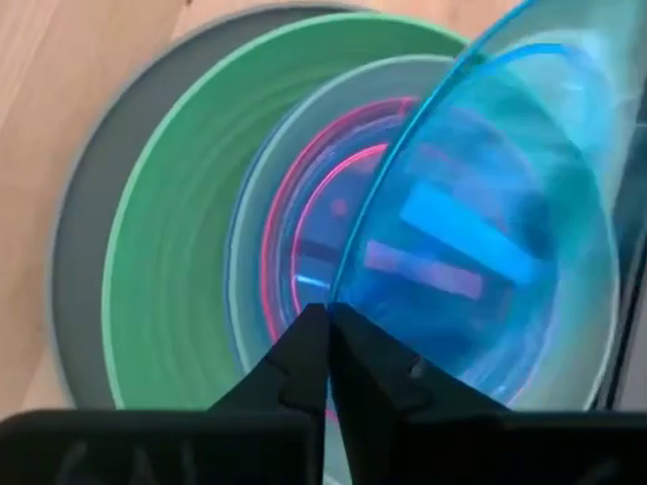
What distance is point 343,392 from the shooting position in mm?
89

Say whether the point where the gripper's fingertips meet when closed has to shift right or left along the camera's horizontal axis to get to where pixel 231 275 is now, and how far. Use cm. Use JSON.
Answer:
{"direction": "left", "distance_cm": 3.3}

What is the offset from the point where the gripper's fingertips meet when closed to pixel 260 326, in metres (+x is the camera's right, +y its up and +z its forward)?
(-0.023, -0.012, 0.052)

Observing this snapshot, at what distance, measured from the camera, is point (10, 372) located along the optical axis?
0.532 ft

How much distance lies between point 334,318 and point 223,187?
9.7 cm

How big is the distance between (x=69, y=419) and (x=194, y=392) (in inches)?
5.58

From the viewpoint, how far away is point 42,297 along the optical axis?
167 millimetres

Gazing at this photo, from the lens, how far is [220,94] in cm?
16.4

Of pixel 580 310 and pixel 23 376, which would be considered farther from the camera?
pixel 580 310

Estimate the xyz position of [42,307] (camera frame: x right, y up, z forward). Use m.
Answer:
(-0.115, -0.027, 0.167)

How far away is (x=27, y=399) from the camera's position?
0.539 feet

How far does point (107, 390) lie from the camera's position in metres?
0.155

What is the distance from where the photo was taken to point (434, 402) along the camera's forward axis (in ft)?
0.201

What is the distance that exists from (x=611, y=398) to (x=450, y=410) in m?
0.285

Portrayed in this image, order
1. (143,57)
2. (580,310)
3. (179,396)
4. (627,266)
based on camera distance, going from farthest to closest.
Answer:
1. (627,266)
2. (580,310)
3. (143,57)
4. (179,396)

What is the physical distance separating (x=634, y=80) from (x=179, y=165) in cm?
31.6

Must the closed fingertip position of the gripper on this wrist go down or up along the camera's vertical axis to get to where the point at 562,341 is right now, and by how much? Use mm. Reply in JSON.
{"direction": "down", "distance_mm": 27}

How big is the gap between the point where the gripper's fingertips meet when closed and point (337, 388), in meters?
0.021

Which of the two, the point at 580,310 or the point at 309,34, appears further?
the point at 580,310

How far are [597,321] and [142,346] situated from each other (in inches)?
8.23

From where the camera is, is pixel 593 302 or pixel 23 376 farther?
pixel 593 302

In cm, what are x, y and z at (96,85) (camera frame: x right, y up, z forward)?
(-9.8, 6.8, 17.9)

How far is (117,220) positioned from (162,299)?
0.035 meters

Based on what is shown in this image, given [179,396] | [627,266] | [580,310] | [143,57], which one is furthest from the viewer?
[627,266]

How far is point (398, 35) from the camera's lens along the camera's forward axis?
199 millimetres

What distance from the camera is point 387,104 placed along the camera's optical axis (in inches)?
7.59

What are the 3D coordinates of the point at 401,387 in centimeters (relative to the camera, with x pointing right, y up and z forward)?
(1.1, -2.1, 6.6)
